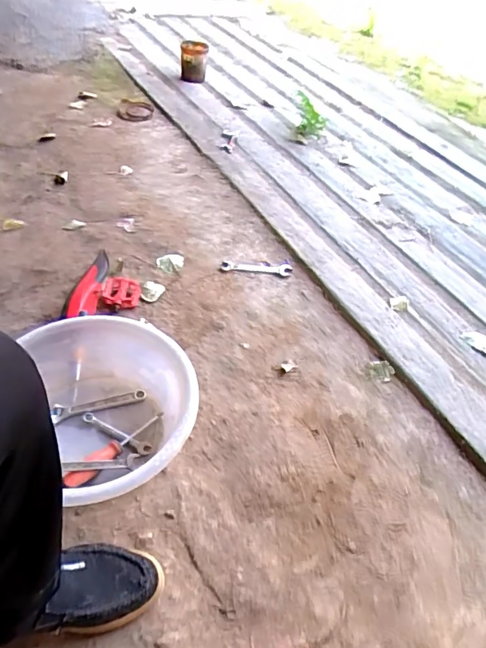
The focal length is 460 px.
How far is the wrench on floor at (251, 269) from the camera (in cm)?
116.4
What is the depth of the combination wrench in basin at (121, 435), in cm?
80.3
